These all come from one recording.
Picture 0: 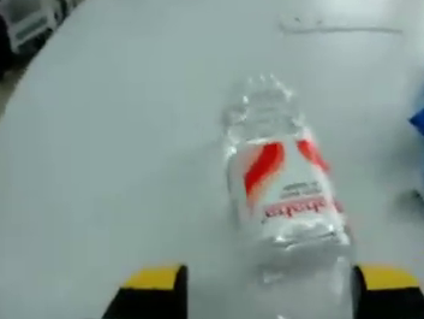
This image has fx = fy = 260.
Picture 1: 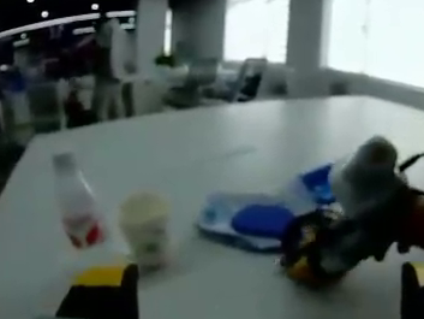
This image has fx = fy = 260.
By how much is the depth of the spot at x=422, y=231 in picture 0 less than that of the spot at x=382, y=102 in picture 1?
146.9 centimetres
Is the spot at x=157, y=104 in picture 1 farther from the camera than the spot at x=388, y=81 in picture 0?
yes
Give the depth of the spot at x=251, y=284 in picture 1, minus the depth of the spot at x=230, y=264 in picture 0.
14.8 centimetres
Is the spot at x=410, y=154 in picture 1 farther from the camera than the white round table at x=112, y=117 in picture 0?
yes
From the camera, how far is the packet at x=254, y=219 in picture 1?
39.4 centimetres
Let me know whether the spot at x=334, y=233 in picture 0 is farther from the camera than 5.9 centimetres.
yes
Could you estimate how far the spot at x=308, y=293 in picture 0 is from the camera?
12.1 centimetres
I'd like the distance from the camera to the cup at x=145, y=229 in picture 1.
29.3 centimetres
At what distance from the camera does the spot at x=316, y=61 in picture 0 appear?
24.9 centimetres
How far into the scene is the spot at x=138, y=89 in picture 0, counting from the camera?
25.4 centimetres
